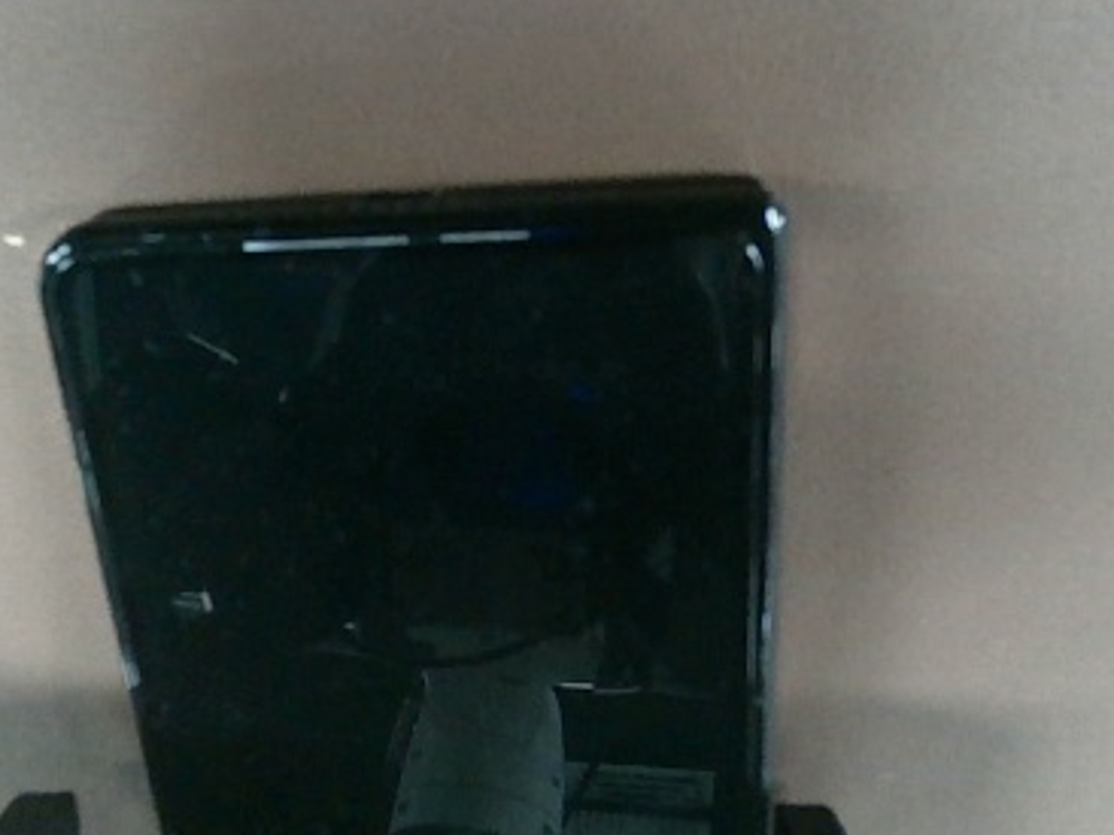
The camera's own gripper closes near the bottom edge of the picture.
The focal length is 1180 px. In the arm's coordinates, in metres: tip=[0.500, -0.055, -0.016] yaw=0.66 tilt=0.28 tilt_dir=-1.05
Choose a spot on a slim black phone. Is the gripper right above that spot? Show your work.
Slim black phone: pixel (432, 672)
Where the gripper would land: (437, 830)
Offset right in the image ~ 0.004 m
Offset up in the image ~ 0.044 m
Image right, in the arm's axes = (cos(yaw), sin(yaw)) = (cos(0.66), sin(0.66)) = (0.790, 0.613)
Image up, in the arm's axes = (-sin(yaw), cos(yaw)) = (-0.613, 0.790)
Move = offset right * image right + offset up * image up = 0.004 * (0.790, 0.613) + 0.044 * (-0.613, 0.790) = (-0.024, 0.037) m
New position = tip + move = (0.500, -0.055) + (-0.024, 0.037) = (0.476, -0.018) m
Distance to move = sqrt((-0.024)**2 + 0.037**2) = 0.044 m
Lined up (within 0.02 m)? 0.044 >= 0.02, so no
